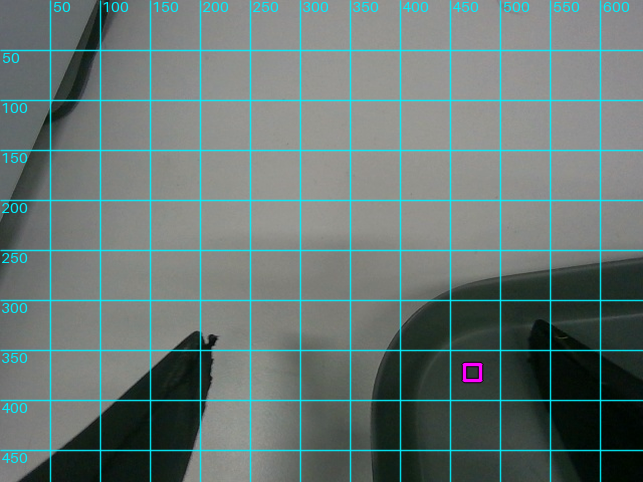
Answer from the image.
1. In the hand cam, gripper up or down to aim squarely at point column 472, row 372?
down
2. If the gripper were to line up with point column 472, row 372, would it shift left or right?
right
